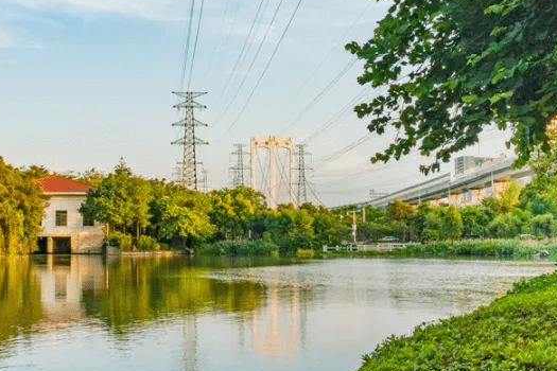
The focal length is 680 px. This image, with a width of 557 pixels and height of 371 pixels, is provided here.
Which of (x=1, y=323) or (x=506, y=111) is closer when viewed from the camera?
(x=506, y=111)

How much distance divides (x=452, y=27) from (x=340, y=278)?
17.3 metres

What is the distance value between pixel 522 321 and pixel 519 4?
1.84 m

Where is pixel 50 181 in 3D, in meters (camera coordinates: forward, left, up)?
(52.71, 17.96, 0.28)

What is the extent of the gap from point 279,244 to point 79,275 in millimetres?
27661

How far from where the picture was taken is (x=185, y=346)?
8.63 metres

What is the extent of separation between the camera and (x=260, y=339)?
9.19 meters

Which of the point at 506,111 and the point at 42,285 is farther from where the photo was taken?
the point at 42,285

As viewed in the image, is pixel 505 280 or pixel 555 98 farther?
pixel 505 280

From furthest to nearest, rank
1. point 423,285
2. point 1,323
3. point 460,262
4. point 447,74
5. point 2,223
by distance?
point 2,223, point 460,262, point 423,285, point 1,323, point 447,74

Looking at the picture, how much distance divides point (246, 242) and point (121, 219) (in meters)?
9.08

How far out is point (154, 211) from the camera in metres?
48.3

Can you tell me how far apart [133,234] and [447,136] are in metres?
44.3

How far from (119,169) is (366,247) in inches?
748

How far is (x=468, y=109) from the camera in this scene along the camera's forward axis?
551 cm

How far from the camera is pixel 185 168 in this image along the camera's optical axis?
5657cm

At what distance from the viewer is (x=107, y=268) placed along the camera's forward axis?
29013mm

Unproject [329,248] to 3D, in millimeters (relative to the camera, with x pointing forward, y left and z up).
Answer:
(51007, -3716, -4706)

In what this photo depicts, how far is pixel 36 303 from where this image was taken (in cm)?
1373

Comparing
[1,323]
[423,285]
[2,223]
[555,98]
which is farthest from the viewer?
[2,223]

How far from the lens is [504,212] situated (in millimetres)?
54098

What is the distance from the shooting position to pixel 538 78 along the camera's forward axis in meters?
4.42

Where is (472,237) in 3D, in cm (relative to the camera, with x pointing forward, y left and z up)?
(5196, -1438, -394)
